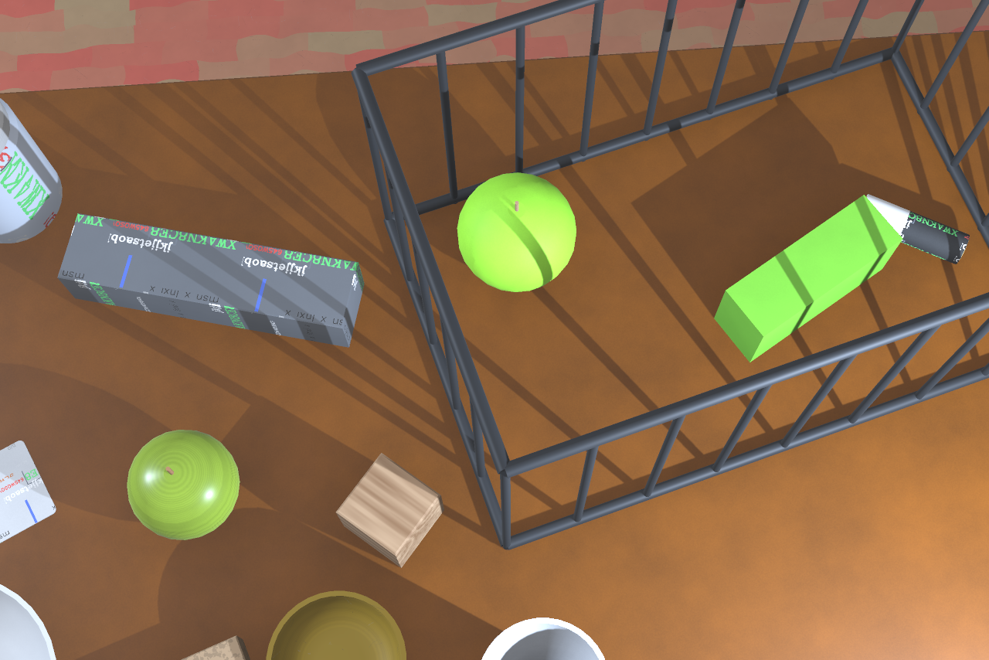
Estimate the camera's range to the box seen at column 212, row 280. I need it in mm. Digits only. 857
How far is the battery seen at column 923, row 231 from where the picture was taken? I need it in mm. Digits only. 882
Is the cube seen at column 391, row 510 at a shallower depth than the surface at column 15, row 82? Yes.
the depth at the surface at column 247, row 475? I need it in mm. Digits only. 855
If you measured from the camera, how much farther would the surface at column 729, row 49 be than the surface at column 525, row 16? I need it in mm. Digits only. 116
So how far away from us is the block seen at column 807, row 277 in this picture? I need it in mm. Digits only. 840
Work out whether the surface at column 502, row 652 or the surface at column 415, row 295 is the more distant one. surface at column 415, row 295
What's the distance to the surface at column 623, row 371 from the camera position? I need it in mm. Digits only. 875
